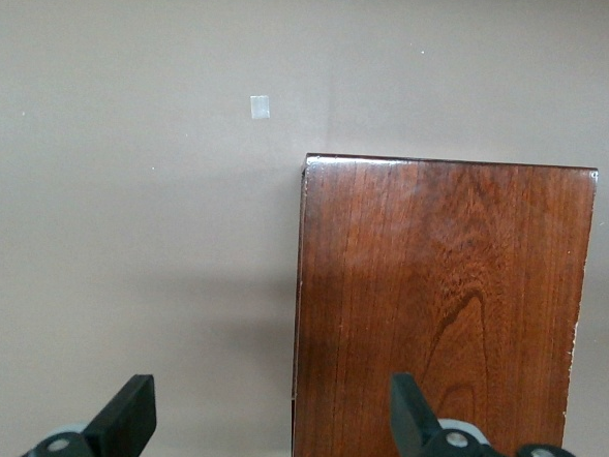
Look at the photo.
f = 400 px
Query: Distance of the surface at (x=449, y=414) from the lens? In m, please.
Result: The depth is 0.37 m.
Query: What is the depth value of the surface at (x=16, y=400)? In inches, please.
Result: 22 in.
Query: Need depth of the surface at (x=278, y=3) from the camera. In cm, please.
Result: Its depth is about 53 cm.
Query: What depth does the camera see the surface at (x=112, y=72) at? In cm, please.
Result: I'd say 53 cm.
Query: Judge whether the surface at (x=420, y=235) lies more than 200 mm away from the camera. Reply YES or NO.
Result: YES.
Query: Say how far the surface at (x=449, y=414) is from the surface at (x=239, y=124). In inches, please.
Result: 17 in or so.
